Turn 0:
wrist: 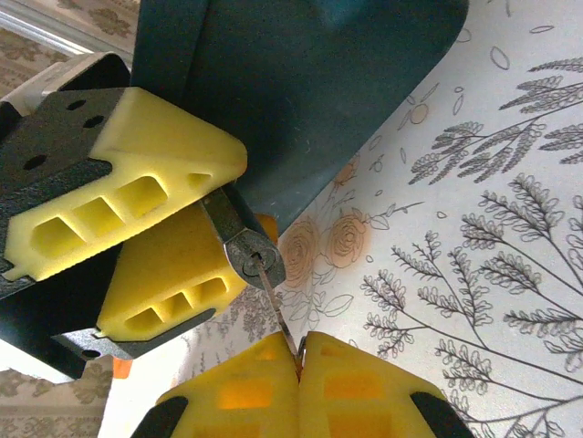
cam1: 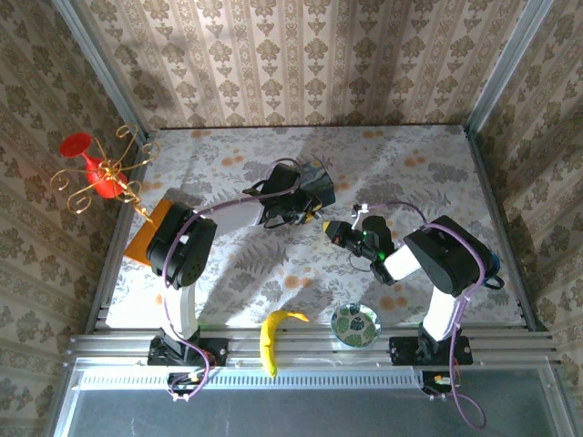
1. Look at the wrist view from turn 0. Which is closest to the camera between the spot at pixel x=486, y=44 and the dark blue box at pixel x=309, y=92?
the dark blue box at pixel x=309, y=92
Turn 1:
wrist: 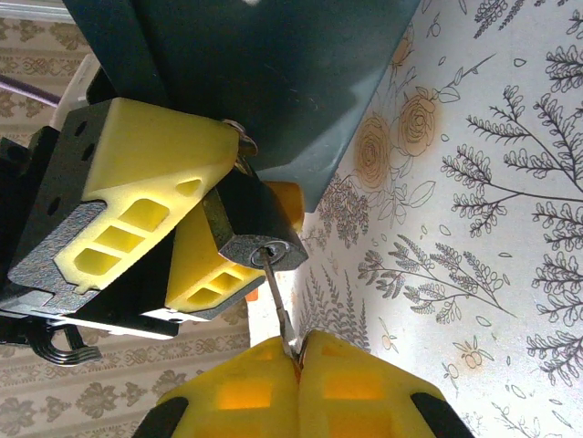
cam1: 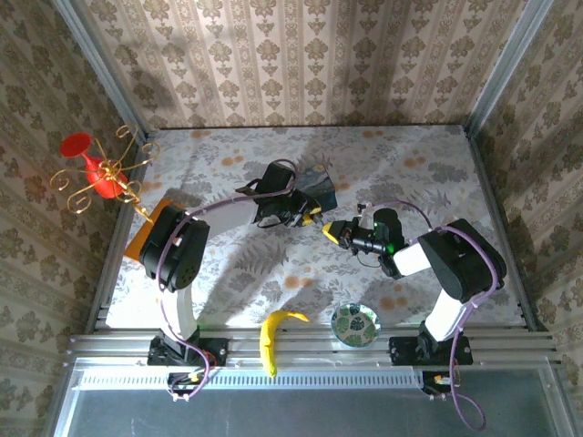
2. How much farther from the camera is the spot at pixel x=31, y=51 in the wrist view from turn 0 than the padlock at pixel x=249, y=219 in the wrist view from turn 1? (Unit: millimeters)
556 millimeters
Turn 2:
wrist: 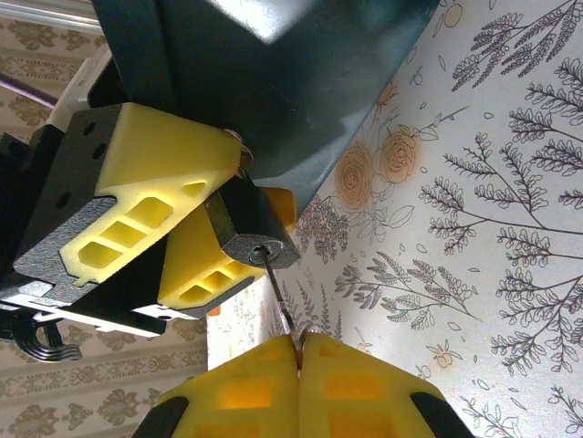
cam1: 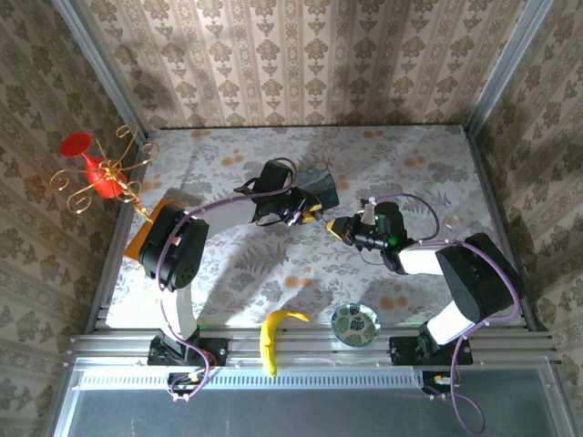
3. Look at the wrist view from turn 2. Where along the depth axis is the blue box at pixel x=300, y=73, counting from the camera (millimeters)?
97 millimeters
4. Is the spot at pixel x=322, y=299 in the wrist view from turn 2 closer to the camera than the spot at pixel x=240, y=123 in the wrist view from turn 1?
no
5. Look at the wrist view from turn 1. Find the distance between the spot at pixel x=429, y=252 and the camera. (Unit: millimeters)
155 millimeters
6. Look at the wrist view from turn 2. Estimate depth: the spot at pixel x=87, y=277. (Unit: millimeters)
114 millimeters
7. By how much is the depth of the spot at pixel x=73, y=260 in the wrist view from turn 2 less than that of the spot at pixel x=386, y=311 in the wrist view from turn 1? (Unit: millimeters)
84 millimeters
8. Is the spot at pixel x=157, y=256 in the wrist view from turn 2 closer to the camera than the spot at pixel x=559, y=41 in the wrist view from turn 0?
no
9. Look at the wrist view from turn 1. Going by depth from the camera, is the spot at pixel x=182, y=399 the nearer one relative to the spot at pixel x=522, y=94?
yes
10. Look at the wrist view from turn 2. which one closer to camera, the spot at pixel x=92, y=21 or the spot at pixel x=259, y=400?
the spot at pixel x=259, y=400
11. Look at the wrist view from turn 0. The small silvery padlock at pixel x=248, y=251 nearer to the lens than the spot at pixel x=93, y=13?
yes
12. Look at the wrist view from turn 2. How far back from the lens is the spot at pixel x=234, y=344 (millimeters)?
487 millimeters
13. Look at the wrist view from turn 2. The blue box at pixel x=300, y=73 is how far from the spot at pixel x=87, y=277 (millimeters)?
92 millimeters
